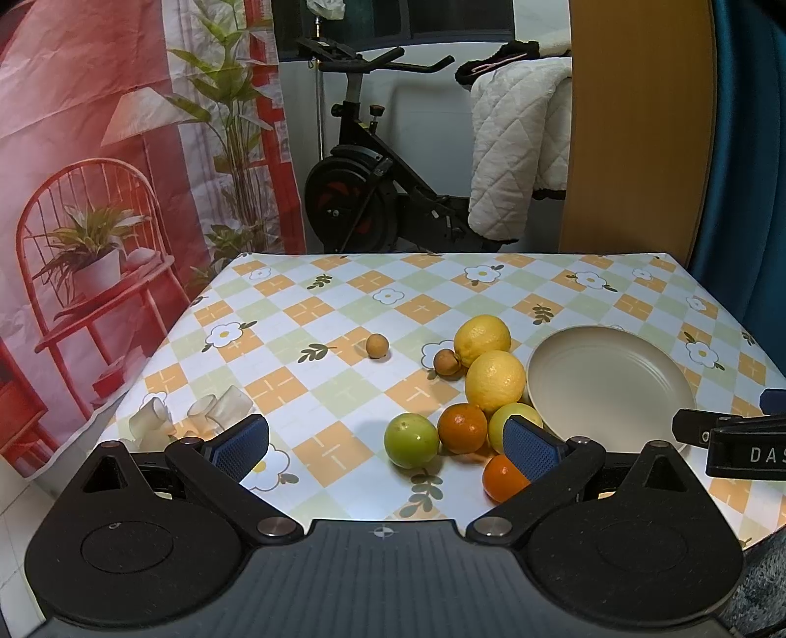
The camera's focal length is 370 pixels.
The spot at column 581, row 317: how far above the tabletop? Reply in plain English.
It's 0.0 cm up.
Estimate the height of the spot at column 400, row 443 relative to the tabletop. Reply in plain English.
It's 3.6 cm up.
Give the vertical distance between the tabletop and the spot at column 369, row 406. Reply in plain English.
Its height is 0.0 cm.
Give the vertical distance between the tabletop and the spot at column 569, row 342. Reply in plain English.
It's 1.7 cm up.
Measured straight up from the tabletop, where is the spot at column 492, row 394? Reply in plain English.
It's 3.7 cm up.
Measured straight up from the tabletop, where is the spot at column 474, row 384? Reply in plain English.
It's 3.7 cm up.
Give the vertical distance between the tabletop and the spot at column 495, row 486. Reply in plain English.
It's 2.3 cm up.
